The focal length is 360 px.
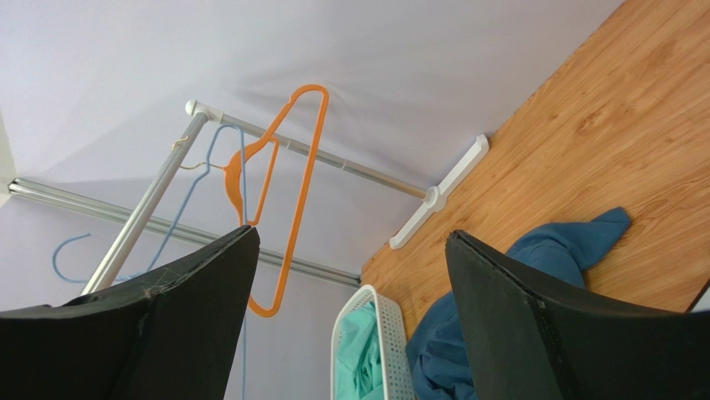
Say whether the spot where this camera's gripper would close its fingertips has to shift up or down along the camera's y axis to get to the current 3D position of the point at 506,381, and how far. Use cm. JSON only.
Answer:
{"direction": "down", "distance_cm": 3.1}

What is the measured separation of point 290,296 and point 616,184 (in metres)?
0.845

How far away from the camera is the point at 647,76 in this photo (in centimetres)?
48.1

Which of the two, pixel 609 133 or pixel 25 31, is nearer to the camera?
pixel 609 133

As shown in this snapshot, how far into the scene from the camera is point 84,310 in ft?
0.217

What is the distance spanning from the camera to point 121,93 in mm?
696

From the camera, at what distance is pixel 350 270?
3.781ft

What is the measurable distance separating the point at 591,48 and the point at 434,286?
0.520 meters

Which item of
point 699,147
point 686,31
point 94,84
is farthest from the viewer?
point 94,84

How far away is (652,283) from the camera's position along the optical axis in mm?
400

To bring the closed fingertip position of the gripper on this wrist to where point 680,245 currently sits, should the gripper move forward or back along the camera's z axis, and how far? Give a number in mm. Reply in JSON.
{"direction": "forward", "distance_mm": 238}

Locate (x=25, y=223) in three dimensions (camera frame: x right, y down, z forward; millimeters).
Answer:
(-783, 60, 853)

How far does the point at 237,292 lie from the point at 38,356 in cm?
7.8

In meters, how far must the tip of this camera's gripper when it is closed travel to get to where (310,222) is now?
0.837

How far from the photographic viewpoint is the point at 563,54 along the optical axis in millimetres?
618

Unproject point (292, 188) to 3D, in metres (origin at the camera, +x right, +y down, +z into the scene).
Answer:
(-0.143, -0.026, 0.881)

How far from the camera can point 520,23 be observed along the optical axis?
58.4cm

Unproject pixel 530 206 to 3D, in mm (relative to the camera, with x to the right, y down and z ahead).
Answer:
(301, 13, 596)

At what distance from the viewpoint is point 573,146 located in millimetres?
553

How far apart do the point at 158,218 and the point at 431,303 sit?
0.765 metres

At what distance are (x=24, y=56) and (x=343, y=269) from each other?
2.961 feet

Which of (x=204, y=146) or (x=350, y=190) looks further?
(x=350, y=190)

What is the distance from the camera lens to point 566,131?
0.575 m

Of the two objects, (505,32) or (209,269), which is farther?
(505,32)

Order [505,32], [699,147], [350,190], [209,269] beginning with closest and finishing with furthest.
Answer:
[209,269] < [699,147] < [505,32] < [350,190]

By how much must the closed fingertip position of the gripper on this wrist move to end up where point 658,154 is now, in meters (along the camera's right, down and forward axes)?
(0.382, -0.072, 0.288)

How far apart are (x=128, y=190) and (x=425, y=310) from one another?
0.787m
